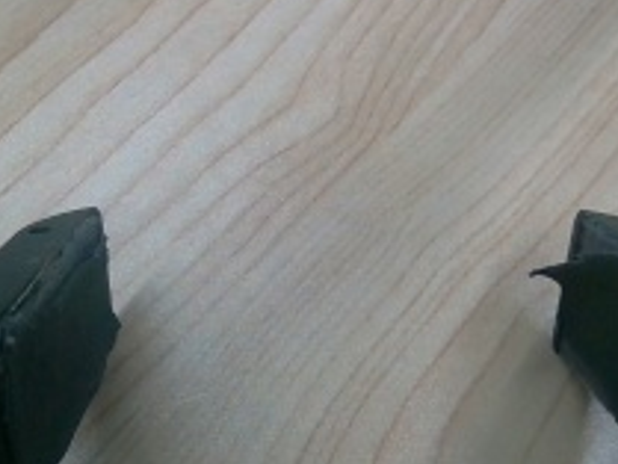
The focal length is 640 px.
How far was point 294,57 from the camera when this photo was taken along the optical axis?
131mm

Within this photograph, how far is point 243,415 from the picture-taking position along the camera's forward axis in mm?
97

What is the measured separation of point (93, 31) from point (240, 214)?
54 millimetres

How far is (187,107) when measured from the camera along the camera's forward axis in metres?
0.124

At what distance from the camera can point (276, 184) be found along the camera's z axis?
117 millimetres

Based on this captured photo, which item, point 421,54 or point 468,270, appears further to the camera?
point 421,54

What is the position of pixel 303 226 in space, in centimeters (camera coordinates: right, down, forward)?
(-0.1, -0.1, 11.3)

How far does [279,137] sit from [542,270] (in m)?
0.053

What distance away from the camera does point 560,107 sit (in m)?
0.127

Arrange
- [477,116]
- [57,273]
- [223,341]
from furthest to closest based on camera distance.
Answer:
1. [477,116]
2. [223,341]
3. [57,273]

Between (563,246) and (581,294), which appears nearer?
(581,294)

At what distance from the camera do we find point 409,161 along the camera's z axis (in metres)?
0.120

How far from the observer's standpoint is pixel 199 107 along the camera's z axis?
125mm

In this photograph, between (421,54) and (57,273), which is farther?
(421,54)

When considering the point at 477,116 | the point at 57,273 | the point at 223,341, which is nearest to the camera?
the point at 57,273

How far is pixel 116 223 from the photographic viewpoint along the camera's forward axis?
0.112 metres

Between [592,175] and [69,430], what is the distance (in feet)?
0.324

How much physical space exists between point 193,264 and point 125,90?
0.041m

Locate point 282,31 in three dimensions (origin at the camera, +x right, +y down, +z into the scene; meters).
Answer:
(-0.006, -0.041, 0.134)

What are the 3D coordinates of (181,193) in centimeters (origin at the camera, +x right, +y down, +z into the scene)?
(-2.3, -0.7, 11.5)

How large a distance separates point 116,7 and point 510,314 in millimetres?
100

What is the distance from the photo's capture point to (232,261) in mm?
109

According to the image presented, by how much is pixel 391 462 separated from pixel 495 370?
0.022m
